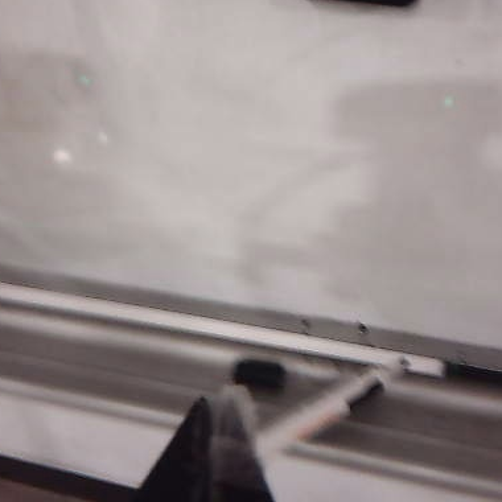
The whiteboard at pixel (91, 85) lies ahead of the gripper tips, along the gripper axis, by 24.1 cm.
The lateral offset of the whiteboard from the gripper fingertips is 8.9 cm left.
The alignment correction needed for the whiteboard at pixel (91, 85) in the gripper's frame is 8.9 cm left and 4.3 cm down.
